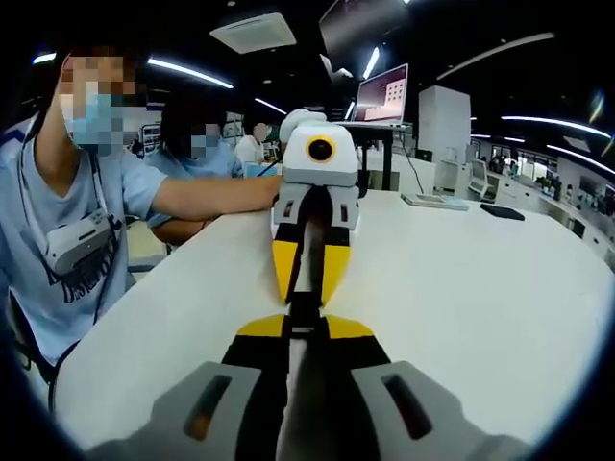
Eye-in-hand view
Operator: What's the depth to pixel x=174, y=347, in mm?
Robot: 95 millimetres
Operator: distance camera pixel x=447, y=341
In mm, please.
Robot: 95 millimetres
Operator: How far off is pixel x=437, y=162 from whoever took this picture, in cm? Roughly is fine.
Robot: 368 centimetres
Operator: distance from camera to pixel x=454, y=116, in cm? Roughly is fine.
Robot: 311 centimetres
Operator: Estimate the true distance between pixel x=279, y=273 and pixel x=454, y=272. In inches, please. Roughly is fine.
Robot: 7 inches
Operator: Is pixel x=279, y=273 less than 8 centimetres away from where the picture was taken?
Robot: Nope
